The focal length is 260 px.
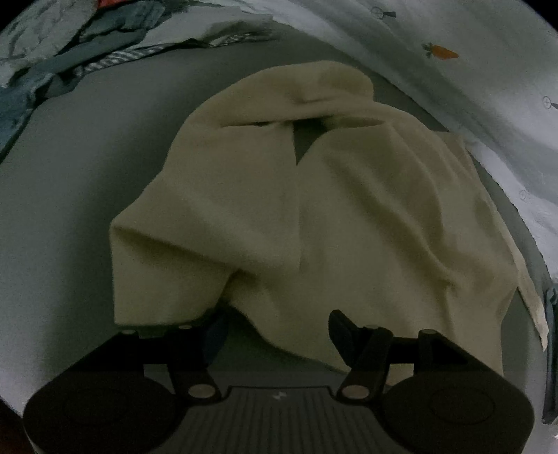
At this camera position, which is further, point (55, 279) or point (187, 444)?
point (55, 279)

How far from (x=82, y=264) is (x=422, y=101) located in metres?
0.64

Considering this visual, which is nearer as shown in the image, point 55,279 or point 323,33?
point 55,279

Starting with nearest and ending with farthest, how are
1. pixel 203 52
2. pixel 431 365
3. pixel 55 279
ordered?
pixel 431 365 → pixel 55 279 → pixel 203 52

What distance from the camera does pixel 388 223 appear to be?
0.750ft

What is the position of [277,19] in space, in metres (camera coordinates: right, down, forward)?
(0.000, -0.487, 0.416)

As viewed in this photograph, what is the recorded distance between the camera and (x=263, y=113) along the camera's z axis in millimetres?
211

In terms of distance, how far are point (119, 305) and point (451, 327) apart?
0.925 feet

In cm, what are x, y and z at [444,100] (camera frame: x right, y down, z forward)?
(36.0, -30.9, 41.9)

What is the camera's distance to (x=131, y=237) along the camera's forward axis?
13.1 cm

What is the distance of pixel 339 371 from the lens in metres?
0.17

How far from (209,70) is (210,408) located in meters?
0.32

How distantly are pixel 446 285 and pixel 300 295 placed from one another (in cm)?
16.5

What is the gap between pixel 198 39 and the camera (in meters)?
0.26

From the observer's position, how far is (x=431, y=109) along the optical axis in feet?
1.49

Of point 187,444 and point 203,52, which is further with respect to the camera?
point 203,52

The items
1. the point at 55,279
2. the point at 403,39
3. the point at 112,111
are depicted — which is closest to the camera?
the point at 55,279

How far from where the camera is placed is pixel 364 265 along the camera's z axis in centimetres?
20.7

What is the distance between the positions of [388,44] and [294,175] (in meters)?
0.45

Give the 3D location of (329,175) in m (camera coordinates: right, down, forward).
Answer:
(0.047, -0.062, 0.232)

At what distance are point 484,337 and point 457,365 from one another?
0.879 feet

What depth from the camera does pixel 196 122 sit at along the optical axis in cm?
17.8

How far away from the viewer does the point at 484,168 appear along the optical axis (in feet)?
1.51
